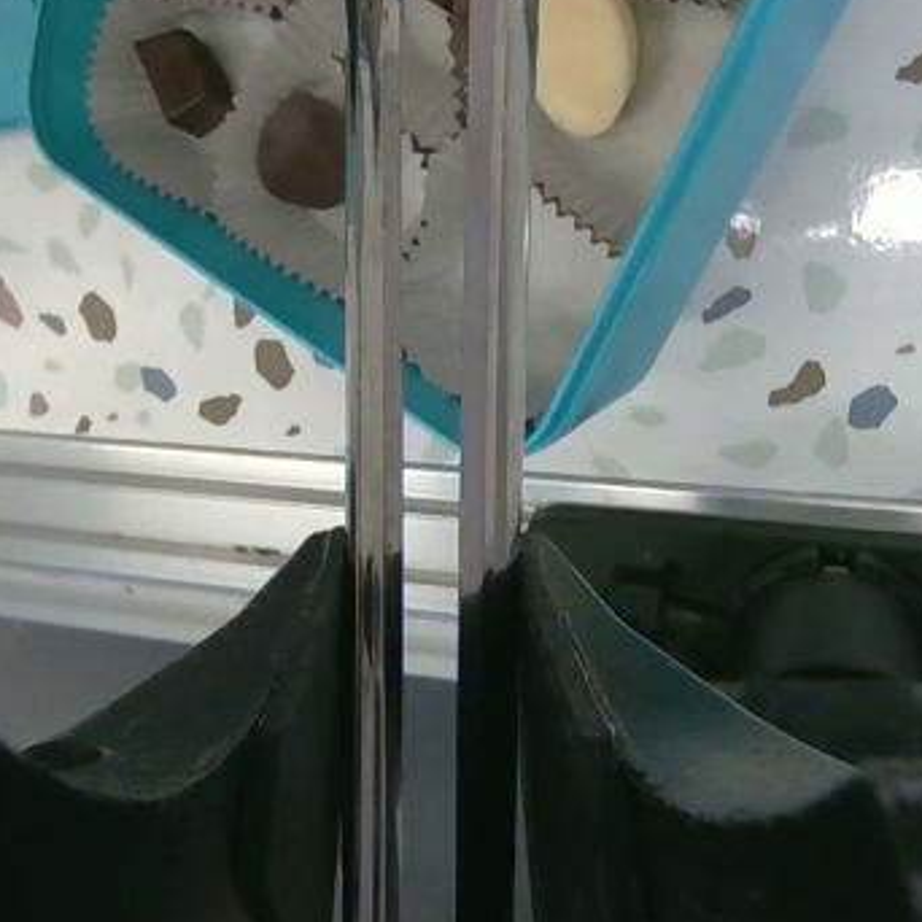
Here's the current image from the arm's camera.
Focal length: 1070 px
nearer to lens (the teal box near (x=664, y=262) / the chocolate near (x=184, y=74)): teal box
